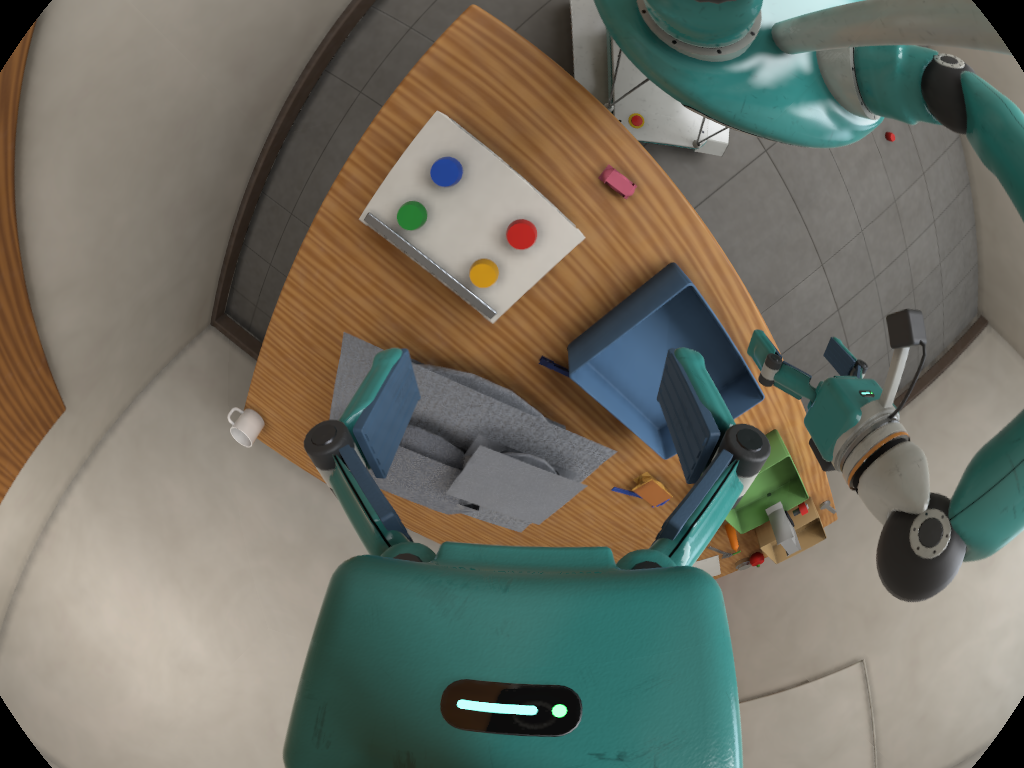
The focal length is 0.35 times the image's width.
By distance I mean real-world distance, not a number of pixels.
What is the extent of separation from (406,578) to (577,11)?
4.135ft

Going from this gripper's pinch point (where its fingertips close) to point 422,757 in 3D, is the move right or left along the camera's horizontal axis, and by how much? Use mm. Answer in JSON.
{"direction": "left", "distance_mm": 21}

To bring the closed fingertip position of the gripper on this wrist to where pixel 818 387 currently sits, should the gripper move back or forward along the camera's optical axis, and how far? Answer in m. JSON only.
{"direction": "forward", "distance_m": 0.080}

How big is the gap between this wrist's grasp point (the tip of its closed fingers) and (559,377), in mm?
636

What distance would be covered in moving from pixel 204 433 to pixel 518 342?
151.8cm

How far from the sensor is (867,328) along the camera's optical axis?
126.2 centimetres

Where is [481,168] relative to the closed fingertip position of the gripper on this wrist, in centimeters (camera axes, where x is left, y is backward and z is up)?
(5.4, -32.6, 31.0)

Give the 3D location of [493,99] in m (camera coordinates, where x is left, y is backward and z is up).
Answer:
(0.028, -0.435, 0.437)

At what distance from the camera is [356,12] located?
0.649 m

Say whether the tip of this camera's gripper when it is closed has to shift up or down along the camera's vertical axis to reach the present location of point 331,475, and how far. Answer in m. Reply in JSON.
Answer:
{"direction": "down", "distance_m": 0.031}

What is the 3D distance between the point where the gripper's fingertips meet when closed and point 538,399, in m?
0.676

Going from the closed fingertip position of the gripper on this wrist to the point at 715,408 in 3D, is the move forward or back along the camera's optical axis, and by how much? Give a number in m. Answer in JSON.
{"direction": "back", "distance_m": 0.040}

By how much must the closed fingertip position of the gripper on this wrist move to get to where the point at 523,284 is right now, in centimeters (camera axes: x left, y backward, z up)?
(-0.9, -44.2, 15.9)

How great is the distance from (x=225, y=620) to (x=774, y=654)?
2.796 meters

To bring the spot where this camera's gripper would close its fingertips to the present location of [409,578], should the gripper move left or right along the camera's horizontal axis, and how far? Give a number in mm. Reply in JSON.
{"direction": "left", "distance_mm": 26}

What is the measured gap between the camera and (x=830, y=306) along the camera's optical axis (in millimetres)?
1242

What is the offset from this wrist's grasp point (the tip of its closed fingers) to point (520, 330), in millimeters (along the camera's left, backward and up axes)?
(-7, -565, 100)

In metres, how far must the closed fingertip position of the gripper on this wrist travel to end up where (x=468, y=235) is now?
0.463

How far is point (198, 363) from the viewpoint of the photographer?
1325 millimetres

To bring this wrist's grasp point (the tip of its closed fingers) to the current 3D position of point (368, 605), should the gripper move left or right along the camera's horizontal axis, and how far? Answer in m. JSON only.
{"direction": "left", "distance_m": 0.033}
